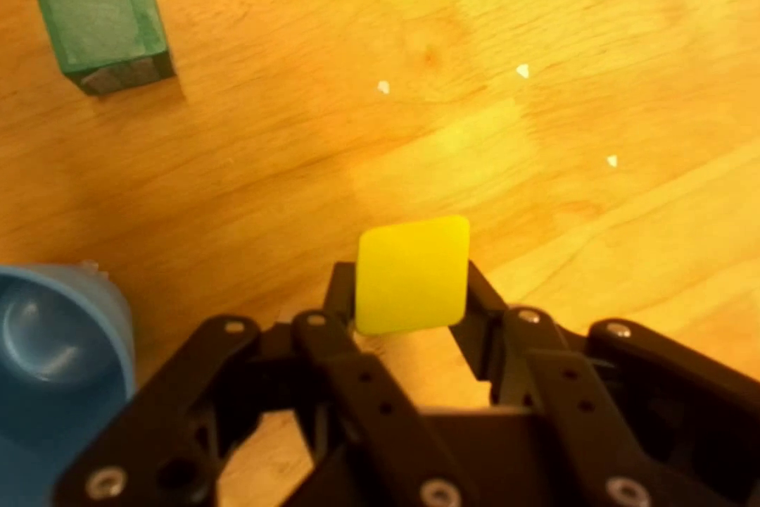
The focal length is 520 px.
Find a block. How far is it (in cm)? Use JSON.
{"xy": [107, 36], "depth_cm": 18.2}
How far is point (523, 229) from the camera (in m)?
0.268
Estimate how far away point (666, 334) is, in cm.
29.2
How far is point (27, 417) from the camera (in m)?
0.199
